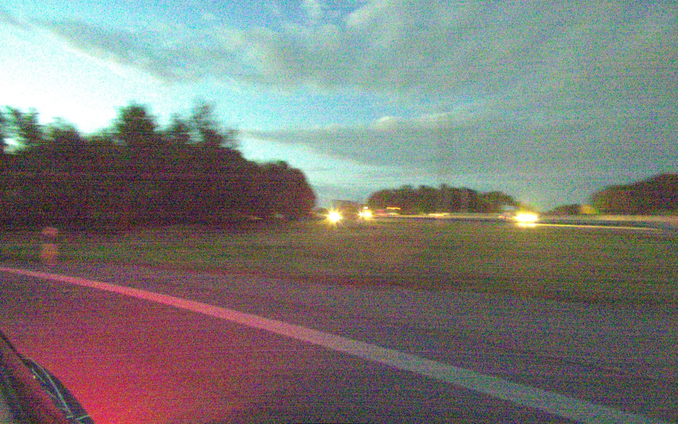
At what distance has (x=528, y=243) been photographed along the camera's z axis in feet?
43.0

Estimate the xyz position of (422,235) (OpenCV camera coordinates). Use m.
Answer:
(4.70, 1.27, 18.57)

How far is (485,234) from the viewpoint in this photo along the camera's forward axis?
18.6 meters

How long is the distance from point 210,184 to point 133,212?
4503mm

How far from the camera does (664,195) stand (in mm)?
74792

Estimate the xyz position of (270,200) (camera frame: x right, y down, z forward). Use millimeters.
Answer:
(-5471, -866, 30501)

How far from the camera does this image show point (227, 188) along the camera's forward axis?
21.2 m

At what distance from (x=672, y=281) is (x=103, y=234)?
20.8 meters

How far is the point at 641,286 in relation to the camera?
5.36m

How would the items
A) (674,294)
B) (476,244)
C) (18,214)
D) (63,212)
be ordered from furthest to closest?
(18,214), (63,212), (476,244), (674,294)

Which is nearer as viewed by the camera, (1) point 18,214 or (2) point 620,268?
(2) point 620,268

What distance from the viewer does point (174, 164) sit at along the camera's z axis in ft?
78.8

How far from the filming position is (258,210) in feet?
83.1

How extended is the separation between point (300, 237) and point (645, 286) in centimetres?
1382

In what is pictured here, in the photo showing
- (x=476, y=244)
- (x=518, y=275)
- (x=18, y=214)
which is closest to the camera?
(x=518, y=275)

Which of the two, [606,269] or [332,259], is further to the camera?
[332,259]

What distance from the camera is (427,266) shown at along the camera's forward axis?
795 centimetres

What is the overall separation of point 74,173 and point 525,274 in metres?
20.3

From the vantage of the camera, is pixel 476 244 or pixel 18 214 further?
pixel 18 214

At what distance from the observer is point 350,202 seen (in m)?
28.4

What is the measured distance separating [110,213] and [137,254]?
7.53 m

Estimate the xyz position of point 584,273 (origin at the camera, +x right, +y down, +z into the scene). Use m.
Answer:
(4.67, 1.13, 6.54)

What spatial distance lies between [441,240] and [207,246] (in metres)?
10.0
